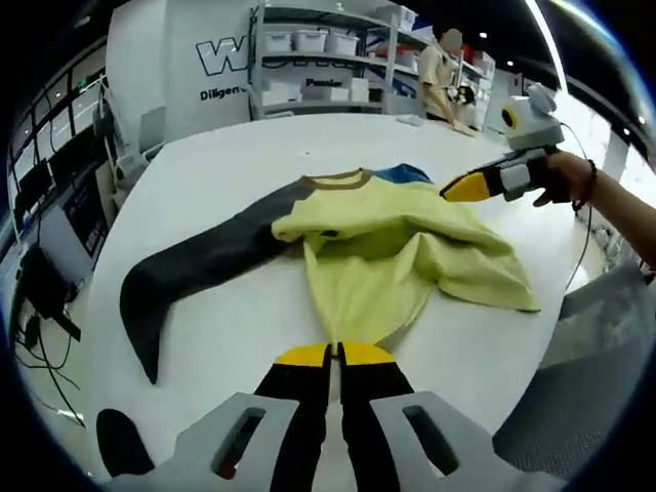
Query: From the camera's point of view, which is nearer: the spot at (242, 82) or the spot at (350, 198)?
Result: Between the spot at (242, 82) and the spot at (350, 198), the one that comes first in depth is the spot at (350, 198).
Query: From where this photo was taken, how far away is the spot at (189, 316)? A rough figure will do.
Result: The depth of the spot at (189, 316) is 139 millimetres.
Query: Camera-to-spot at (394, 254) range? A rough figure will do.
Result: Relative to the camera, the spot at (394, 254) sits at a depth of 183 millimetres.
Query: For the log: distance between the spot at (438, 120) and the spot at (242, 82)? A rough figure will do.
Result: A string stretched from the spot at (438, 120) to the spot at (242, 82) would measure 1764 millimetres.
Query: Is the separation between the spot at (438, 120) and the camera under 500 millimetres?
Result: no
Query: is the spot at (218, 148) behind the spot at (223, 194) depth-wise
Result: yes
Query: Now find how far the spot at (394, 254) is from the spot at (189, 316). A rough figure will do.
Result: distance from the spot at (189, 316) to the spot at (394, 254) is roughly 179 millimetres
